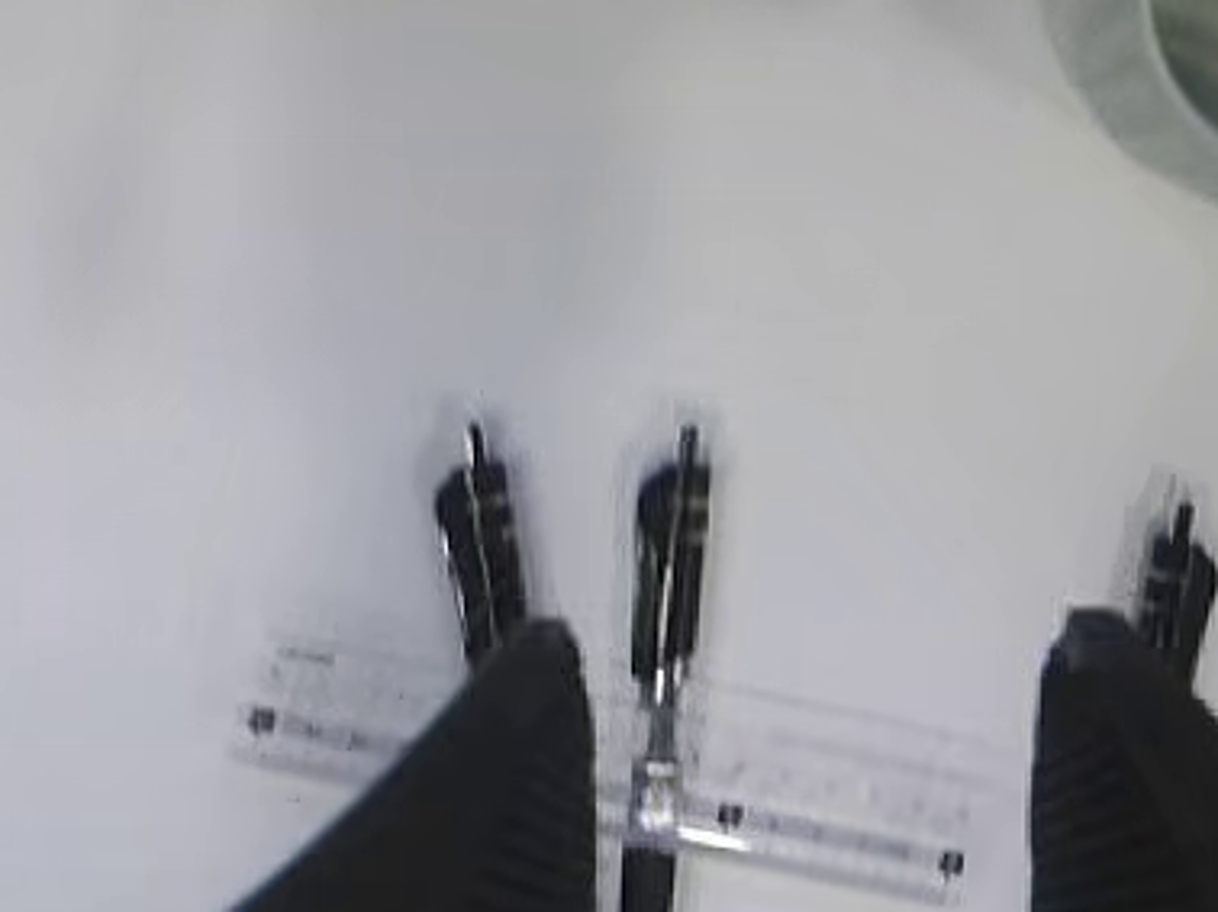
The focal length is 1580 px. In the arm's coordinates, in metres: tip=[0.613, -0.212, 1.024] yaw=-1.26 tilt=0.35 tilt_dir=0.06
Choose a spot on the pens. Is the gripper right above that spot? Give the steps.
Pens: pixel (655, 733)
Spot straight below the gripper: (692, 349)
Error right in the image: about -0.008 m
Error up in the image: about -0.081 m
Image right, in the arm's axes = (cos(yaw), sin(yaw)) = (cos(-1.26), sin(-1.26)) = (0.306, -0.952)
Image up, in the arm's axes = (-sin(yaw), cos(yaw)) = (0.952, 0.306)
Move = error right * image right + error up * image up = -0.008 * (0.306, -0.952) + (-0.081) * (0.952, 0.306) = (-0.080, -0.017) m
Goal = tip + move = (0.613, -0.212) + (-0.080, -0.017) = (0.533, -0.229) m
Distance to move = sqrt((-0.080)^2 + (-0.017)^2) = 0.082 m
Lined up (within 0.02 m)? 0.082 >= 0.02, so no
